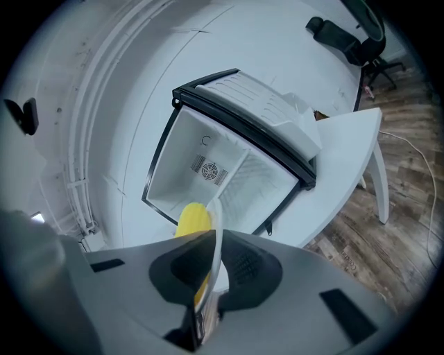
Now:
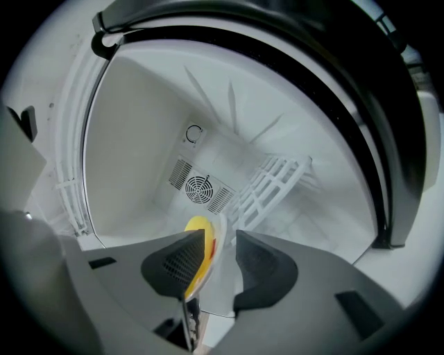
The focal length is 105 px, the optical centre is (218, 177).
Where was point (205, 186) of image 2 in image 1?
[213, 168]
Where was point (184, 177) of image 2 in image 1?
[200, 164]
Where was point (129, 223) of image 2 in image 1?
[166, 193]
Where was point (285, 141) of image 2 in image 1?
[242, 145]
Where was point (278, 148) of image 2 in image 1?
[243, 147]
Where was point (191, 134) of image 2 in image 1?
[204, 141]
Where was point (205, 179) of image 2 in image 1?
[213, 164]
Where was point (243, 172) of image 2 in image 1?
[233, 160]
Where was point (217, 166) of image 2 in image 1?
[219, 157]
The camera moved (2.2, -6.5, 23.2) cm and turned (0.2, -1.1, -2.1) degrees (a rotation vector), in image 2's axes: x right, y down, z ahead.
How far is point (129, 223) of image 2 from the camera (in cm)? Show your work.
In image 1: (166, 193)
Lens distortion: too large to triangulate
Depth ~ 23.8 cm
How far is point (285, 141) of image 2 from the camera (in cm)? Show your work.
In image 1: (242, 145)
Lens distortion: too large to triangulate
Depth ~ 8.7 cm
